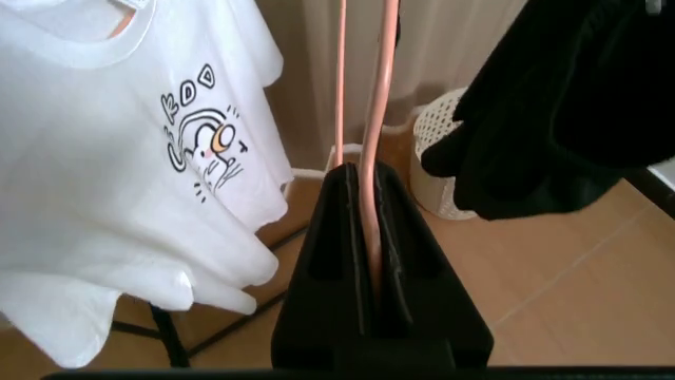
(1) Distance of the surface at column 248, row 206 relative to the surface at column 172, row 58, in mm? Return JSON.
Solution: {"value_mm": 419}
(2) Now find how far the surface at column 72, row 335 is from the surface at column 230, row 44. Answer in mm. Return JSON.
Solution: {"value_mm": 428}
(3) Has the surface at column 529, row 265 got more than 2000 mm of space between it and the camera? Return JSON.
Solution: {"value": false}
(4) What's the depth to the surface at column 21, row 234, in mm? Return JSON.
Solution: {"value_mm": 247}
